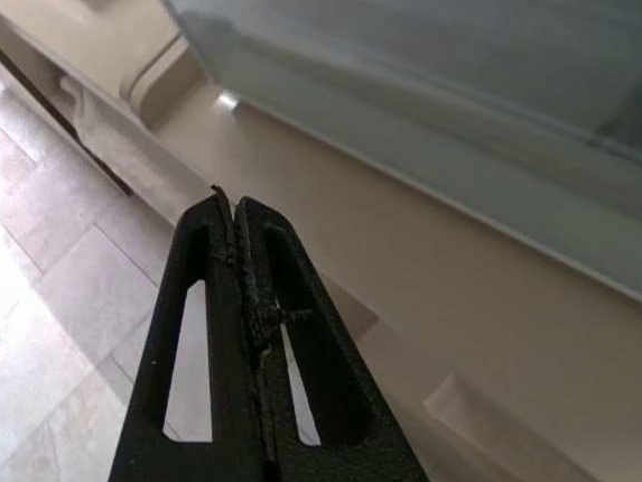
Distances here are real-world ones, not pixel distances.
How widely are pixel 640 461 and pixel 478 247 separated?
0.129m

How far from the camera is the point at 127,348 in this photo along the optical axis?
1.498m

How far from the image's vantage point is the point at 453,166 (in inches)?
15.34

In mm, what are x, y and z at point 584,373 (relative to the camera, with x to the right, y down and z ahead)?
(120, 63, 373)

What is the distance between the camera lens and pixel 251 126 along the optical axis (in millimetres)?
520

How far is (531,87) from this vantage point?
11.71 inches

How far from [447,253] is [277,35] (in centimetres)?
15.0

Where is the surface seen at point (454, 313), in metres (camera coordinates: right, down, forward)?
(0.067, 0.038, 0.407)

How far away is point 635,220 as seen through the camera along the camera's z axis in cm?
32.2

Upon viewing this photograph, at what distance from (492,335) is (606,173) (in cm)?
11.5

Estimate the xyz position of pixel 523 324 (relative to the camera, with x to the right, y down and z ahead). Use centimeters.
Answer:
(9.8, 4.2, 39.3)

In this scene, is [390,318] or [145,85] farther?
[145,85]

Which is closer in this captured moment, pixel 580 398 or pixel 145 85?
pixel 580 398

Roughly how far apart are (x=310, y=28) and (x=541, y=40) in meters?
0.130

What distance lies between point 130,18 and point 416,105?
363 millimetres

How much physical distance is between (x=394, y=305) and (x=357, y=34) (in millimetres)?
151

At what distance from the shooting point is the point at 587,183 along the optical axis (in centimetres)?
32.3

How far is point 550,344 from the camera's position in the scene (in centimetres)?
38.3

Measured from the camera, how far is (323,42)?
37.4cm

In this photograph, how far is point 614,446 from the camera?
0.354 m
